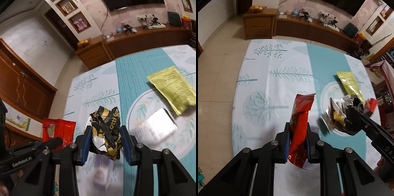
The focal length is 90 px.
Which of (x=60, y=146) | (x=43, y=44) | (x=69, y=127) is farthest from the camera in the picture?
(x=43, y=44)

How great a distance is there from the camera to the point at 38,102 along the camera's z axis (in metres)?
1.737

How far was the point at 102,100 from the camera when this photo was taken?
30.2 cm

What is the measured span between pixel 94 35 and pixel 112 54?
20.30 inches

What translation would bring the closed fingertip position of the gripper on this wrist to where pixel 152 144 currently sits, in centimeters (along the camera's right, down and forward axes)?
(9.7, 5.0, 2.1)

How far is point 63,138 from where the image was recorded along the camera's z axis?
0.518ft

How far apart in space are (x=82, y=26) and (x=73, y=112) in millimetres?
1694

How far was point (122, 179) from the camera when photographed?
14.7 centimetres

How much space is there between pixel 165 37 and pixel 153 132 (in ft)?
5.497

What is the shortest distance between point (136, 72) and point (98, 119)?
0.256 m

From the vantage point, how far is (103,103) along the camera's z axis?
295 millimetres

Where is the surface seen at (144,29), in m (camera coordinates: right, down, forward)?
(0.722, -1.167, 1.072)

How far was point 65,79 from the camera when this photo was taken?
84.38 inches

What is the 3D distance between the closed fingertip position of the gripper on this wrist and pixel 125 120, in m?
0.119

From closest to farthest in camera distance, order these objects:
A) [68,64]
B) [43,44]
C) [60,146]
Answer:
[60,146] → [43,44] → [68,64]

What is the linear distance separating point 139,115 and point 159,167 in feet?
0.577

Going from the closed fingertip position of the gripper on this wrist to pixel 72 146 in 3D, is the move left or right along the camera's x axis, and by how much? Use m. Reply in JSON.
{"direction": "left", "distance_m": 0.037}

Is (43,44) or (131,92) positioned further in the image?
(43,44)

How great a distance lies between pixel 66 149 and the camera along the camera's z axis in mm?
69

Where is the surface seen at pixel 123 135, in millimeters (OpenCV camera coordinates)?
(27, 41, 92)

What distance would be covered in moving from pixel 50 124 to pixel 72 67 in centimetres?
235.6

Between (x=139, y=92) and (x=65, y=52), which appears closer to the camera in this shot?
(x=139, y=92)

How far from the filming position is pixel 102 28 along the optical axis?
137.7 centimetres

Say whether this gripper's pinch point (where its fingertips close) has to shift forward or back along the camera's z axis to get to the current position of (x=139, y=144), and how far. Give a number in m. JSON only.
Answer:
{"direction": "back", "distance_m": 0.056}

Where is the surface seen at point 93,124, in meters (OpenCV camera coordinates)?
(-0.005, 0.032, 0.109)

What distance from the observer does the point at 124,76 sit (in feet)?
1.018

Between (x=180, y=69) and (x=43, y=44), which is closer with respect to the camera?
(x=180, y=69)
